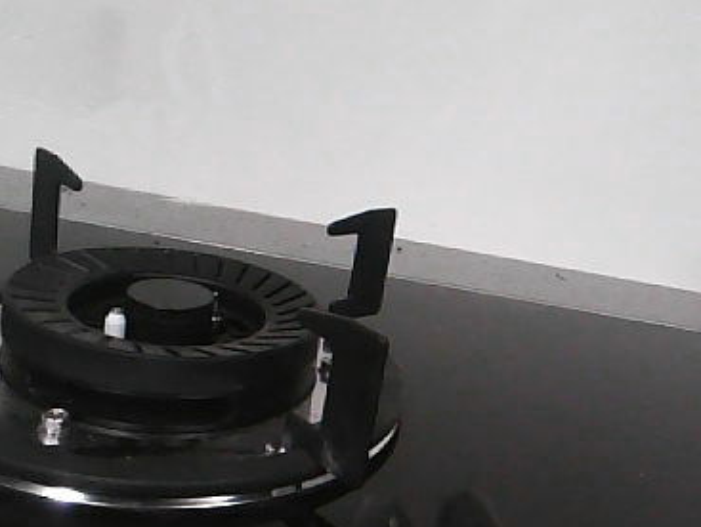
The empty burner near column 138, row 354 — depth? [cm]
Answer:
29.7 cm
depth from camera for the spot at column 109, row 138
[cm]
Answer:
60.9 cm
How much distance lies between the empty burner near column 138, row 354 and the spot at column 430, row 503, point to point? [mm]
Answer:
105 mm
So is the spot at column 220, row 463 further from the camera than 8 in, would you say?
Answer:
yes
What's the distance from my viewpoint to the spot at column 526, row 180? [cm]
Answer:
59.3 cm
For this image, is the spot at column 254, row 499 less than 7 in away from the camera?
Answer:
no
